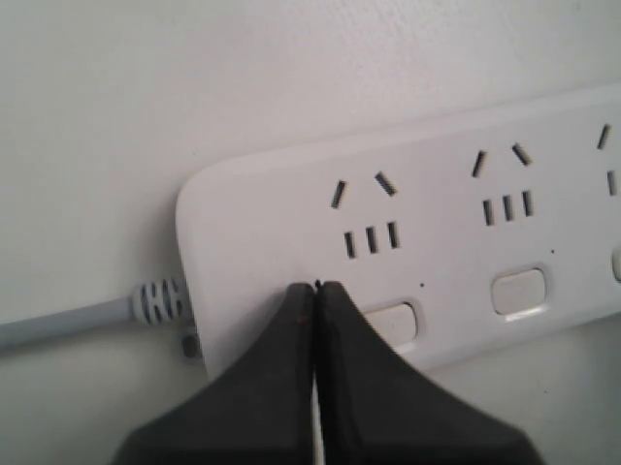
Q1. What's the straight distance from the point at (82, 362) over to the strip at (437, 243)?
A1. 107 mm

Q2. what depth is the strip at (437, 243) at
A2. 134 mm

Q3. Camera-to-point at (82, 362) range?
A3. 138 mm

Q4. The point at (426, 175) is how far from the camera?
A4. 132 mm

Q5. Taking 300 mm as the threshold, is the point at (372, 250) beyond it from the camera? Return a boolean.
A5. false

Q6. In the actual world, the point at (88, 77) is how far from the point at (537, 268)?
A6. 139 mm

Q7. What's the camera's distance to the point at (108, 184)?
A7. 136 mm

